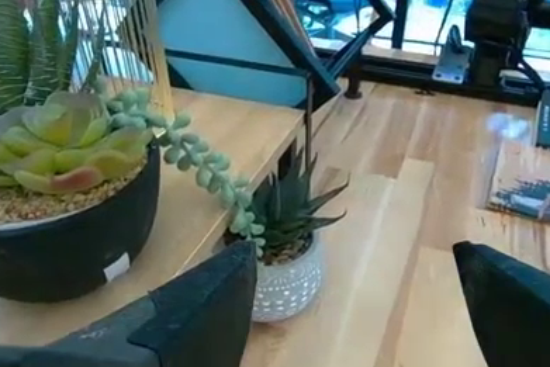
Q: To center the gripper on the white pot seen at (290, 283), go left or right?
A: left
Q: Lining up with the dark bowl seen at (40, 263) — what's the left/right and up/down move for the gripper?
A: left: 4.7 inches, down: 1.3 inches
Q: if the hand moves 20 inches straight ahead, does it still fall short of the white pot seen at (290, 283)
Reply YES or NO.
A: NO
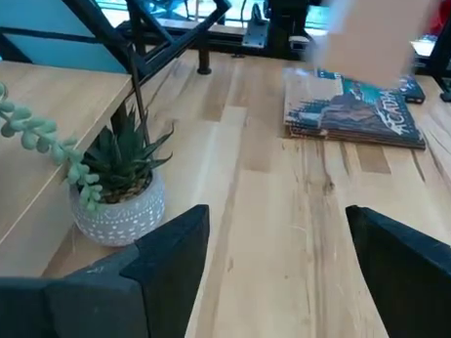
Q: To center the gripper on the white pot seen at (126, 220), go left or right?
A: left
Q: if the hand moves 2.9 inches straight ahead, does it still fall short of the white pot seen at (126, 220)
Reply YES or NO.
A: YES
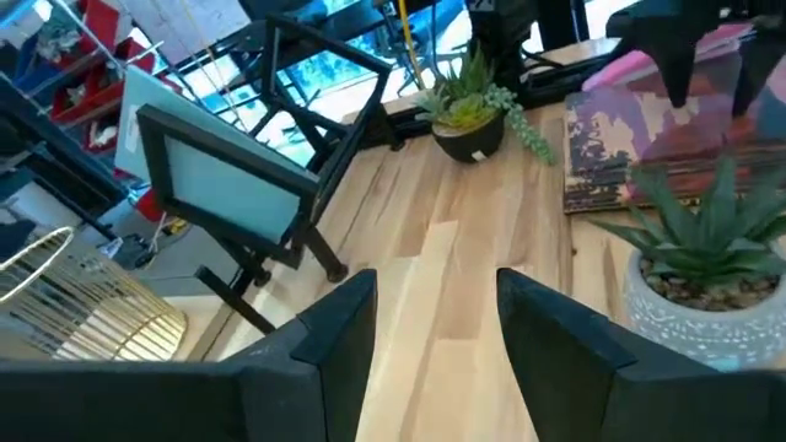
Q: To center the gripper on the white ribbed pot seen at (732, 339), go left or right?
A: right
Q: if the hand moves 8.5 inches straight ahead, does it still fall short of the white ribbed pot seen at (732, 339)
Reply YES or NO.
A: NO
